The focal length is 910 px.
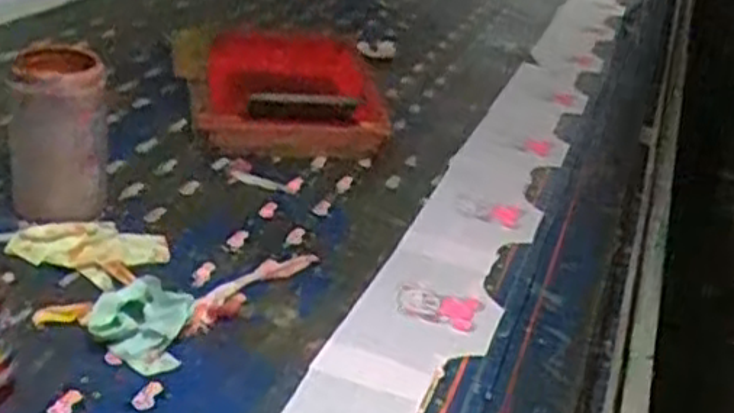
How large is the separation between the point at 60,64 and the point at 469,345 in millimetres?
534

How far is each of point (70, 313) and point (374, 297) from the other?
0.29 metres

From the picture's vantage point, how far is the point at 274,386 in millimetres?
782

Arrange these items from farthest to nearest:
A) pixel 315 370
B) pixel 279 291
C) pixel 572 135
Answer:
pixel 572 135, pixel 279 291, pixel 315 370

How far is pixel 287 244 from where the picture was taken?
1.01 m

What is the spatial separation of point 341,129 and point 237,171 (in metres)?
0.16

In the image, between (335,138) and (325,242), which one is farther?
(335,138)

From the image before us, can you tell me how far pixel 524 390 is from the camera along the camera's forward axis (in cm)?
81.5

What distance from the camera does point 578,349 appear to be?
0.93m

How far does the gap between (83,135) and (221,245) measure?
0.19 metres

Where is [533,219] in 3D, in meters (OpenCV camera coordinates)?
(0.208, 0.016, 1.136)

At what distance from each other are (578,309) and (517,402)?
0.25 m

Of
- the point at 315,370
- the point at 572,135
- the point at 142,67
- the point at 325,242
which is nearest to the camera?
the point at 315,370

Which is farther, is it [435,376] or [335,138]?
[335,138]

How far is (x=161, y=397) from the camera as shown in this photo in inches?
29.76

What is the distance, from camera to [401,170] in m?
1.25

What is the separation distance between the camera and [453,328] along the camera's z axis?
901 mm

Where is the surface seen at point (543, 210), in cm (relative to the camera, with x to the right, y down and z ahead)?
(22.4, 0.6, 115.2)

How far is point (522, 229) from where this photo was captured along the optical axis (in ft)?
3.65

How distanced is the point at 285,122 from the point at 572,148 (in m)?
0.45

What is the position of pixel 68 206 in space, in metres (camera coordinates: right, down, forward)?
(-0.321, 0.000, 0.987)

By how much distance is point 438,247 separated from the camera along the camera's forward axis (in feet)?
3.38

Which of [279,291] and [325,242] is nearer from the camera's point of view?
[279,291]
